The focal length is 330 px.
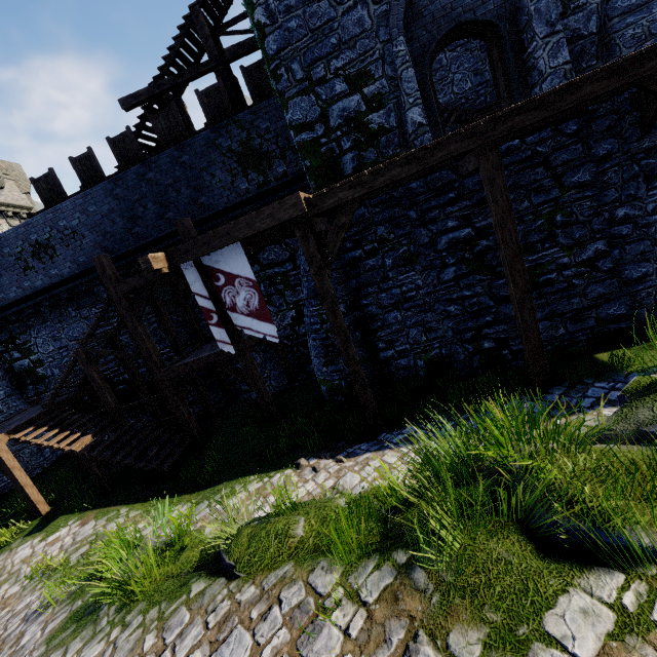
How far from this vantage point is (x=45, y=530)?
984 cm

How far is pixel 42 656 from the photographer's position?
15.0ft

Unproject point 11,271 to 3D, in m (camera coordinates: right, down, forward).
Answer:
(-13.41, -2.41, 13.91)

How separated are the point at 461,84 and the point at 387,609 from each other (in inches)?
740

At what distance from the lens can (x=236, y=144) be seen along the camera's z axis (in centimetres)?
1158

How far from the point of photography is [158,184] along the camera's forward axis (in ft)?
40.2

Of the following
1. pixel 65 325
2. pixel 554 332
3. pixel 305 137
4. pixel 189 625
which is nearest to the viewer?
pixel 189 625

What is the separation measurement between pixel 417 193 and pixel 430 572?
856 cm

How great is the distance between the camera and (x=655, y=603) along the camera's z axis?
1.78 meters

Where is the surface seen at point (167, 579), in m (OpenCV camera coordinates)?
(-2.39, 3.73, 4.88)

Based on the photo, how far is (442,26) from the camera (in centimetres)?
866

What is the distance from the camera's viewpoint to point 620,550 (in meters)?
2.05

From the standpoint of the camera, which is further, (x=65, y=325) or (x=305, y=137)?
(x=65, y=325)

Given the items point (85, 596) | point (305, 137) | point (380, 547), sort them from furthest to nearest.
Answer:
point (305, 137) > point (85, 596) > point (380, 547)

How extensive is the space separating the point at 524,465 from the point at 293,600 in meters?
2.43

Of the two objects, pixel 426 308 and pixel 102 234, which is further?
pixel 102 234

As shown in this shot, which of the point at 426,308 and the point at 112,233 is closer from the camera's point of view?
the point at 426,308

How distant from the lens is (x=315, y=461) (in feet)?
26.1

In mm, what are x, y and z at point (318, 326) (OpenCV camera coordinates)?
(-289, -46, 9750)

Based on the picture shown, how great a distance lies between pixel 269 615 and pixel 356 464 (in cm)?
446

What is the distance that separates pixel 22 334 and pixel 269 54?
53.0 feet

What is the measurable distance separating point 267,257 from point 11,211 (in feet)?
61.1

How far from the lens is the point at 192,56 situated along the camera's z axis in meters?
13.4
